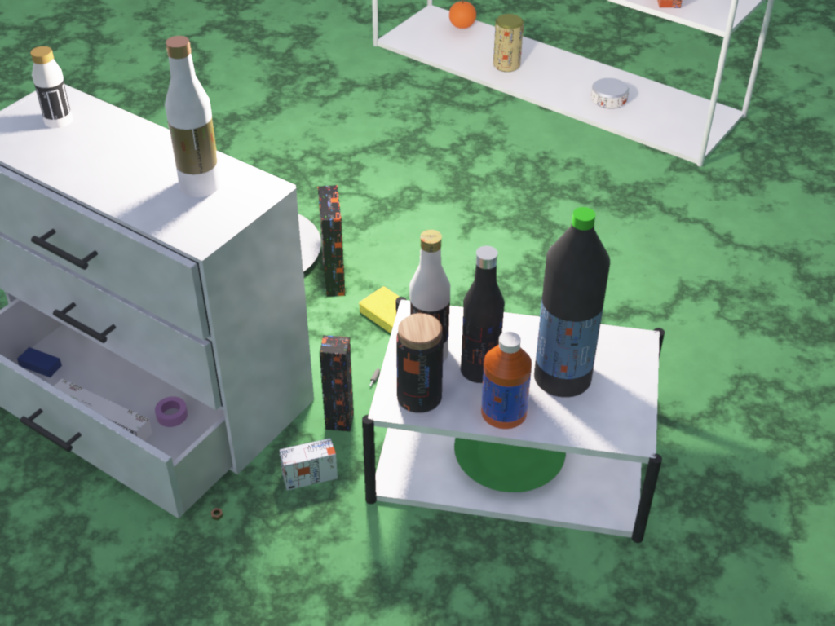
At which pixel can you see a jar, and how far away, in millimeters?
(419, 363), 1569 millimeters

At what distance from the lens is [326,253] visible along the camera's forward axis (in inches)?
80.43

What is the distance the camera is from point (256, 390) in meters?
1.75

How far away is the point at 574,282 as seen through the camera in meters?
1.52

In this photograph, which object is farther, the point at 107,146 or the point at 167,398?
the point at 167,398

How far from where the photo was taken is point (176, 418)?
185.5 centimetres

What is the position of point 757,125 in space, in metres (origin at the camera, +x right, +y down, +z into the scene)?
(0.772, -0.426, 2.548)

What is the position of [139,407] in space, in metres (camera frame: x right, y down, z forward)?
(-0.470, 0.159, 1.896)

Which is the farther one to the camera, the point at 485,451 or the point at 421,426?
the point at 485,451

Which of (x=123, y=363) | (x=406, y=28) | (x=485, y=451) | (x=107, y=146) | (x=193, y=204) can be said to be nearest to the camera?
(x=193, y=204)

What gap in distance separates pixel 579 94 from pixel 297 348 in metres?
1.15

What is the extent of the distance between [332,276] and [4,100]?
1050 millimetres

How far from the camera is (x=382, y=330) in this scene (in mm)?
2048

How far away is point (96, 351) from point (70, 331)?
0.255 ft

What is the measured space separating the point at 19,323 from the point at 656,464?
3.640 feet

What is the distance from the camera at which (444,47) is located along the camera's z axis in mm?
2774

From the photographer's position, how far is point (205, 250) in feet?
4.97

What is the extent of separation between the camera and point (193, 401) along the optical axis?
1906 millimetres
